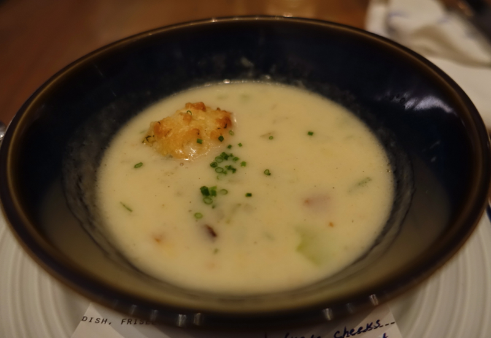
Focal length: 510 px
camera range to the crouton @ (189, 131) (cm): 22.7
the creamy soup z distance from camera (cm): 20.9
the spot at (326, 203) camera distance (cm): 20.5
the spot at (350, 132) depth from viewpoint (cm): 24.2
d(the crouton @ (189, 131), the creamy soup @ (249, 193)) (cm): 4.2
